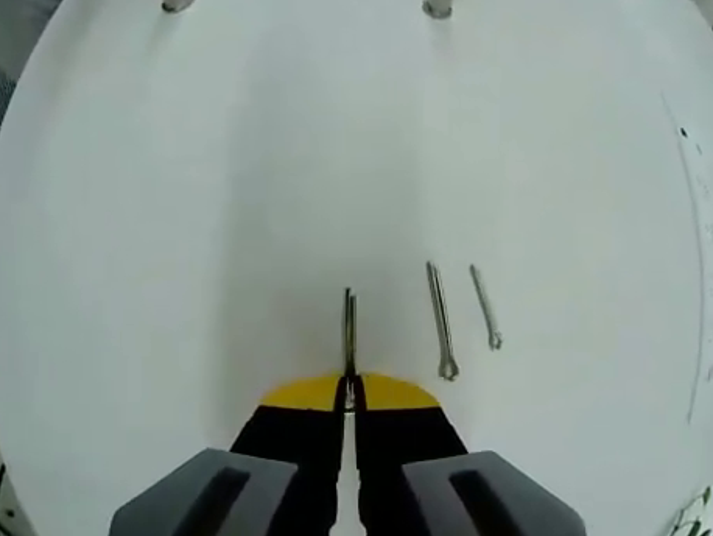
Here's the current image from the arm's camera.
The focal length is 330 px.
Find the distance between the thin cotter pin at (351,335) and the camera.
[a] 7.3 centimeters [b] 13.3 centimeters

[b]

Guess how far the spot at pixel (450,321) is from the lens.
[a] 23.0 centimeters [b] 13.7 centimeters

[b]

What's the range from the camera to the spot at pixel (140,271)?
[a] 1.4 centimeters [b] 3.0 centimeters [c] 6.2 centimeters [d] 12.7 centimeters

[d]

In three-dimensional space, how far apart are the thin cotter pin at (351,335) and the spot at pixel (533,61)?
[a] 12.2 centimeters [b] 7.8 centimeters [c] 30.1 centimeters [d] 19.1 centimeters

[d]

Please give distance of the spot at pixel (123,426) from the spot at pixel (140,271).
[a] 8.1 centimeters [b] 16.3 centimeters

[a]

